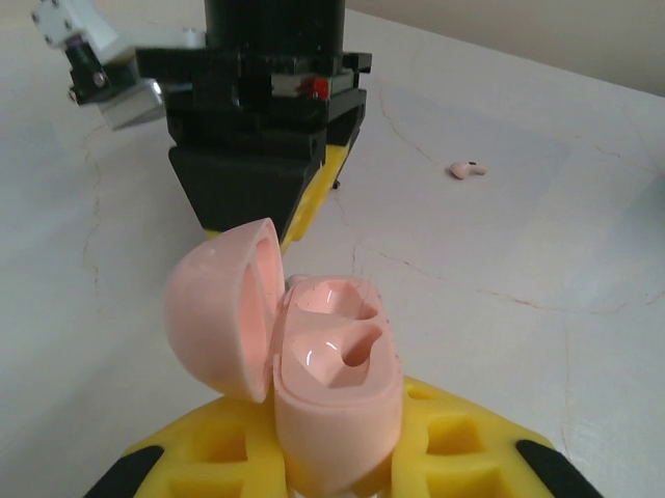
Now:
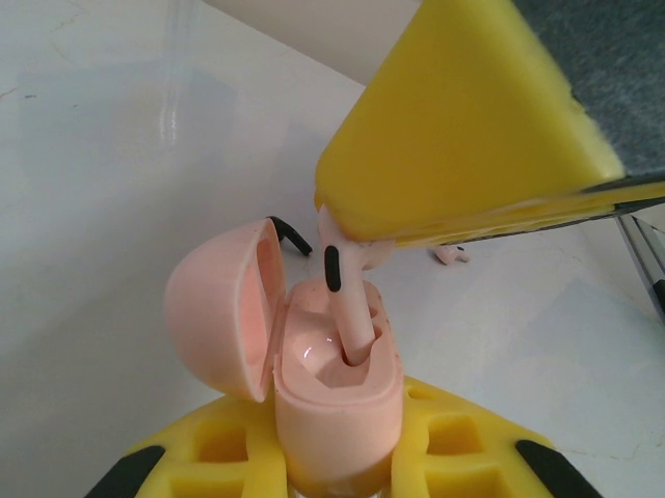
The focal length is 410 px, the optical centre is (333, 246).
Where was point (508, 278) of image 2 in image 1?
[526, 182]
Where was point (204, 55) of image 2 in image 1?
hidden
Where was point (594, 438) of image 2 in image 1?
[580, 299]
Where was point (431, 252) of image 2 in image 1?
[449, 170]
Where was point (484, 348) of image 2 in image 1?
[487, 240]
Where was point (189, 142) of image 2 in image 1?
hidden
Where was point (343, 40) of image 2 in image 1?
out of view
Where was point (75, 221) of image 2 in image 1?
[174, 188]
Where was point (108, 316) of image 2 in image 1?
[202, 243]
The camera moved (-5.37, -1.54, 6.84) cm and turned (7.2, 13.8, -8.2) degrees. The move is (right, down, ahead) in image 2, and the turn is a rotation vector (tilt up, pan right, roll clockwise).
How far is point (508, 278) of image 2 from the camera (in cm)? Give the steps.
Match in image 1: (526, 182)
Lens distortion: small
Corrected for the turn = (526, 182) rotated by (-7.2, -13.8, 8.2) degrees = (418, 256)
Shift in x = 418 − 508 = -90 px
Pixels from centre = 418 − 333 = 85 px
Depth = (focal length × move right − pixels from centre × move ahead) ÷ shift = (410 × (-5.37) − 85 × 6.84) ÷ (-90) = (-2201.7 − 581.4) ÷ (-90) = -2783.1 ÷ (-90) = 30.9 cm
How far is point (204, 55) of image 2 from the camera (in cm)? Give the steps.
Match in image 1: hidden, so can't triangulate
Depth by eye ≈ 43.8 cm
